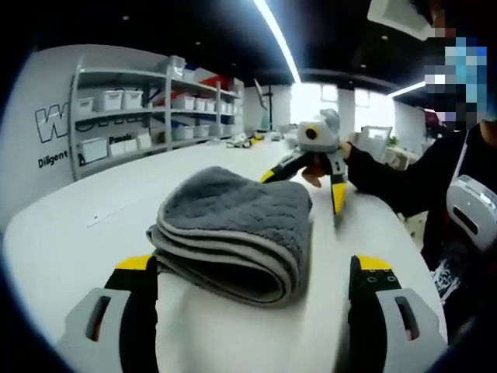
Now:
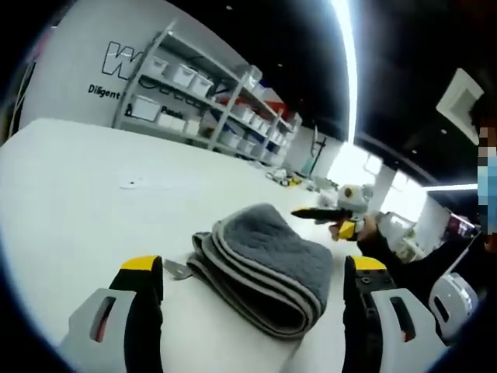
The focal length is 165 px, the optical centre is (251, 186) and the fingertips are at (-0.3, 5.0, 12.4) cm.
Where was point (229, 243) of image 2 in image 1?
[171, 222]
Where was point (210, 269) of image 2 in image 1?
[171, 258]
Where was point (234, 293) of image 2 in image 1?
[199, 273]
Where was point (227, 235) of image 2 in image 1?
[168, 215]
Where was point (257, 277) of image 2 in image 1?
[203, 246]
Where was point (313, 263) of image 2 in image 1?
[273, 204]
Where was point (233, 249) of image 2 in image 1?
[176, 226]
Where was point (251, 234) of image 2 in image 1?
[196, 203]
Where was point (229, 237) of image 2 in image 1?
[170, 216]
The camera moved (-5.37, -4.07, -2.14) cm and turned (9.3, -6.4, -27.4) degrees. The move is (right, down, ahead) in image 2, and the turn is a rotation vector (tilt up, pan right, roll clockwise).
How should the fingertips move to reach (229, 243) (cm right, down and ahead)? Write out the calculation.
In image 1: (171, 222)
Lens distortion: too large to triangulate
Depth: about 17.7 cm
Right of the camera: about -2.5 cm
Down from the camera: about 6.5 cm
From the fingertips = (right, down, depth) - fingertips = (-2.5, 6.5, 17.7) - (-0.3, 5.0, 12.4) = (-2.2, 1.5, 5.3) cm
Would the fingertips close on that exact spot? no
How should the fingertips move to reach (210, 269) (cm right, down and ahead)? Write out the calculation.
In image 1: (171, 258)
Lens distortion: too large to triangulate
Depth: about 17.0 cm
Right of the camera: about -4.8 cm
Down from the camera: about 9.6 cm
From the fingertips = (right, down, depth) - fingertips = (-4.8, 9.6, 17.0) - (-0.3, 5.0, 12.4) = (-4.5, 4.6, 4.6) cm
Would the fingertips close on that exact spot? no
